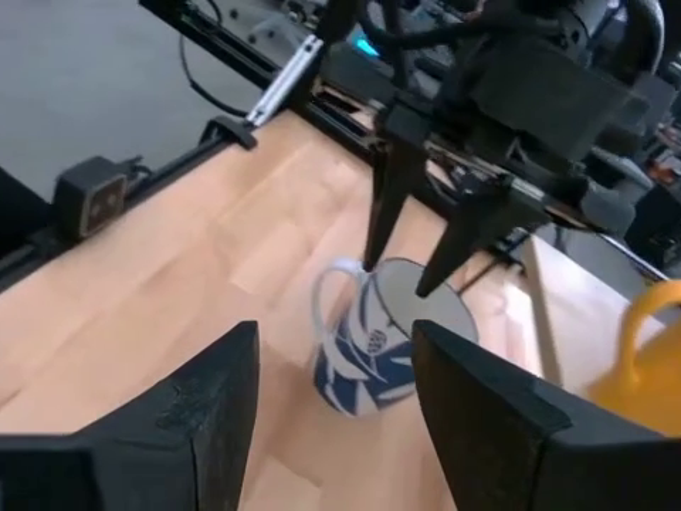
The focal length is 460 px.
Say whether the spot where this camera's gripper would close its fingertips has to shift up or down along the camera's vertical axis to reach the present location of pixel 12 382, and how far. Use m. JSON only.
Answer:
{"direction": "down", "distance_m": 0.053}

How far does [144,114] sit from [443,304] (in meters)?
1.911

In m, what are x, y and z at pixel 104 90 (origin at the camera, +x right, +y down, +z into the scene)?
(-0.991, -0.694, 1.859)

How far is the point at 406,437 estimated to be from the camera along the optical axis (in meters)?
0.381

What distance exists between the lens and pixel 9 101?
4.973ft

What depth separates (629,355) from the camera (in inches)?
9.77

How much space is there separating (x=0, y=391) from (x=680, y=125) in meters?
6.336

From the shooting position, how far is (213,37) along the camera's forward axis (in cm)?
69.5

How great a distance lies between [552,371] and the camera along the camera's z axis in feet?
0.936

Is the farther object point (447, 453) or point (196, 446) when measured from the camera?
point (447, 453)

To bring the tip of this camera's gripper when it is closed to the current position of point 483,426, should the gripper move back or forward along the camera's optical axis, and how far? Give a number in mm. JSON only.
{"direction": "back", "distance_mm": 32}

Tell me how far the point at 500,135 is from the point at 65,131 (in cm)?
174.9

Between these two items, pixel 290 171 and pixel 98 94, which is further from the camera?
pixel 98 94

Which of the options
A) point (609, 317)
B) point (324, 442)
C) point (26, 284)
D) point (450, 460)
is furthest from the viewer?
point (609, 317)

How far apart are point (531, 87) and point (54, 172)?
158.2 cm

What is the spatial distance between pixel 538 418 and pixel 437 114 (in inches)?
7.93

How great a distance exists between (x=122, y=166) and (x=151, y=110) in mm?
1815

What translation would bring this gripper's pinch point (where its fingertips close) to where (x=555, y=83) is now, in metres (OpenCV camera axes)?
(0.088, -0.091, 0.092)

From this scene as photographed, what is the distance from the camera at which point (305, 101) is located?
690mm

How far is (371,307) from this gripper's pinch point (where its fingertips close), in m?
0.205

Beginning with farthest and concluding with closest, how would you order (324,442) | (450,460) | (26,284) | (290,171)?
(290,171)
(324,442)
(26,284)
(450,460)

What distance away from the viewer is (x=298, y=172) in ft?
1.889

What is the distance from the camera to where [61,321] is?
0.932 feet

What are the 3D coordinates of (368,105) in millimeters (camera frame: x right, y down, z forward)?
(13, -73, 231)

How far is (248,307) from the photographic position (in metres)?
0.382

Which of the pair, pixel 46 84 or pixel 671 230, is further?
pixel 671 230

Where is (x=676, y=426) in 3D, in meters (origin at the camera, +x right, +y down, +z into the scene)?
(0.160, 0.082, 0.236)
